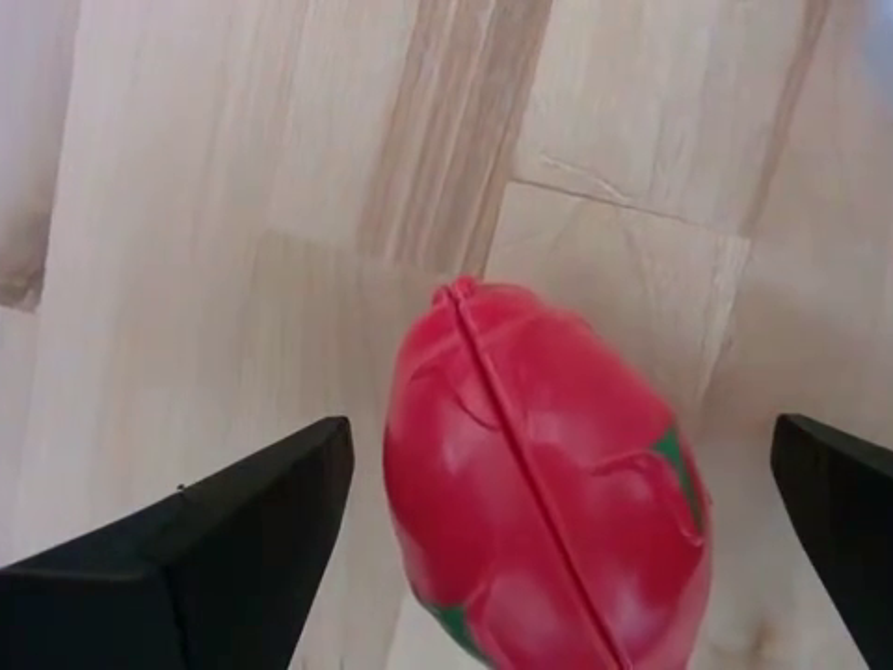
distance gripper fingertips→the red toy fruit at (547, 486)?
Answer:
About 35 mm straight-line.
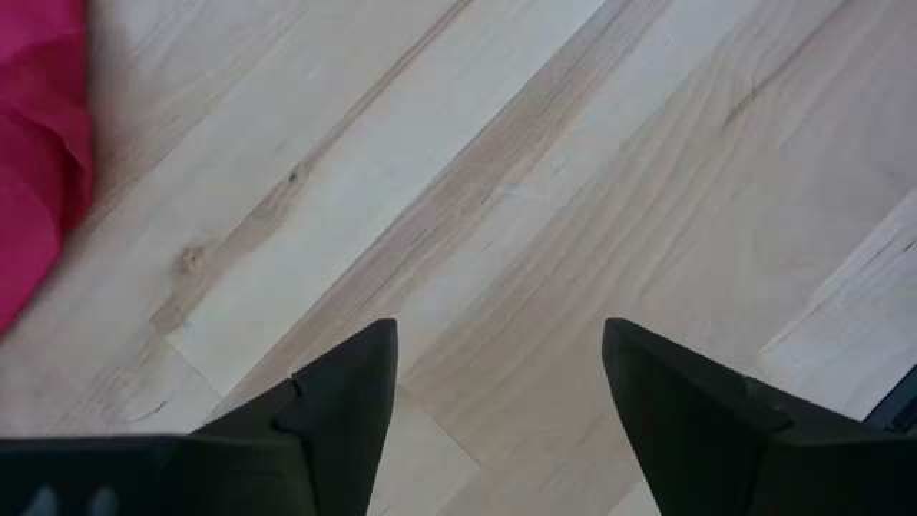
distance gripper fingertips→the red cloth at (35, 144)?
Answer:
About 199 mm straight-line.
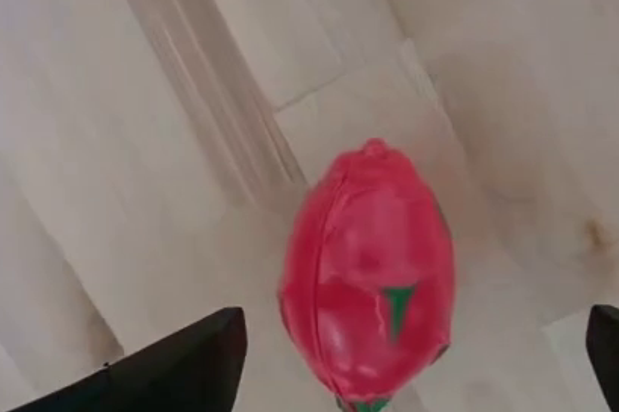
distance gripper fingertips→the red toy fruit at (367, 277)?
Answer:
About 15 mm straight-line.
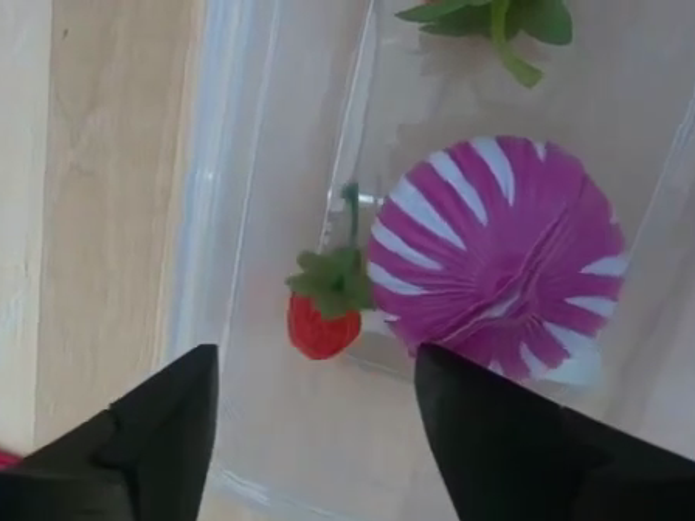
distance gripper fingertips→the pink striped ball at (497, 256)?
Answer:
About 43 mm straight-line.
